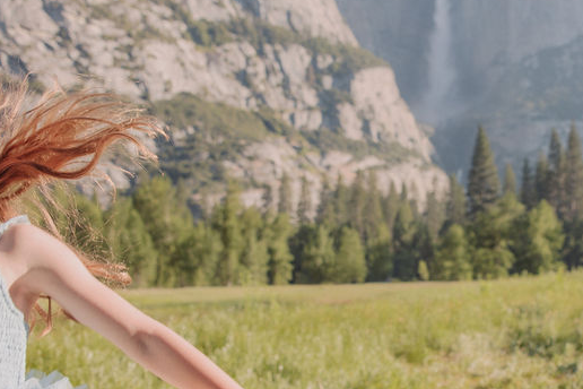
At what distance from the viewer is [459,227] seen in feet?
227

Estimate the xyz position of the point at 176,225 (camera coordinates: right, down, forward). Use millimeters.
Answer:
(-11258, 3299, 70474)

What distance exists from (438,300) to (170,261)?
56559mm

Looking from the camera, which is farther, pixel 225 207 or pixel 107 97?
pixel 225 207

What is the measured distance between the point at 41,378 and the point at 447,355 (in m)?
6.86

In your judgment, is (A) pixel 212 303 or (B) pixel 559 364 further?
(A) pixel 212 303

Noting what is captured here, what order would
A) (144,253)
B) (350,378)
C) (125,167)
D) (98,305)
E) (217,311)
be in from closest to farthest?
(98,305) → (125,167) → (350,378) → (217,311) → (144,253)

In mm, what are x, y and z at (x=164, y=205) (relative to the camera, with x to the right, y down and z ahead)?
(-12501, 1277, 70989)

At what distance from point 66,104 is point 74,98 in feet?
0.13

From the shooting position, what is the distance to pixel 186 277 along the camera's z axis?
67.0m

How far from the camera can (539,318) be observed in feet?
31.8

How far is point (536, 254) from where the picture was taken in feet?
216

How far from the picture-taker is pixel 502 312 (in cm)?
1064

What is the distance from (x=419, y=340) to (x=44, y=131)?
7.00m

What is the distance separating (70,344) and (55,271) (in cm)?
477

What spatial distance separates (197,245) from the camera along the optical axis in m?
67.2

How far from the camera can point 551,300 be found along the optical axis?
1109 cm

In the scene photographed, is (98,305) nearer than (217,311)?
Yes

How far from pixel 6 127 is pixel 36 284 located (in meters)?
0.66

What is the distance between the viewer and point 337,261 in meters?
79.5

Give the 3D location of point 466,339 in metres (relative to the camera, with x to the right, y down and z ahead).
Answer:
(2.26, 1.89, 8.46)

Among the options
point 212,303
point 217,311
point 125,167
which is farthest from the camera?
point 212,303

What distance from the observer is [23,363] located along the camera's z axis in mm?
2065
